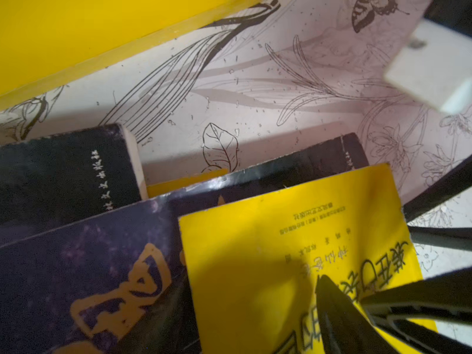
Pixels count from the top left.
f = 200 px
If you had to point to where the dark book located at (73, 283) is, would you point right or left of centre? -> Left
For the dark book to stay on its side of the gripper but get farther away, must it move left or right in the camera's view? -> Left
